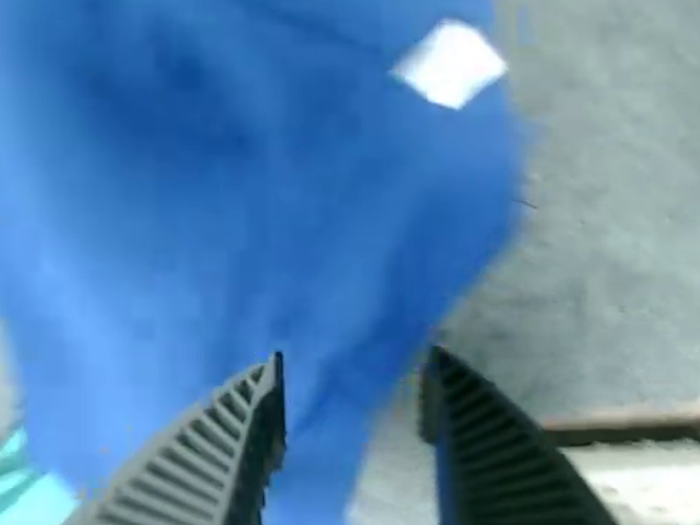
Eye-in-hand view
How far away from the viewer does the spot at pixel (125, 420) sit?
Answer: About 9in from the camera.
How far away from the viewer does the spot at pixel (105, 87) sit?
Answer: About 8in from the camera.
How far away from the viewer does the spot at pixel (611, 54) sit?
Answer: About 8in from the camera.
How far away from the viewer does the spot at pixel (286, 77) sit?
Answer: About 8in from the camera.
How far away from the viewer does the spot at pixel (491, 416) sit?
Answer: About 4in from the camera.
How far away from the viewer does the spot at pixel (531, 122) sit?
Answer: About 8in from the camera.
